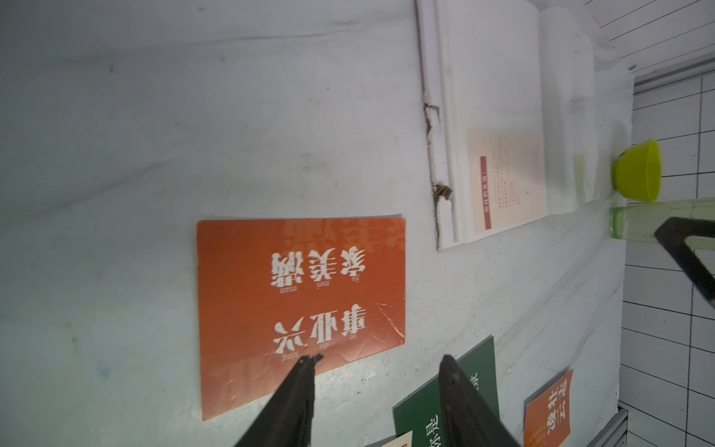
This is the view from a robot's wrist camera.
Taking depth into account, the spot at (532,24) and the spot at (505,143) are 15.9 cm apart.
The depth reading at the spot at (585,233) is 42.7 cm.
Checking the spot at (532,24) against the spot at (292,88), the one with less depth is the spot at (292,88).
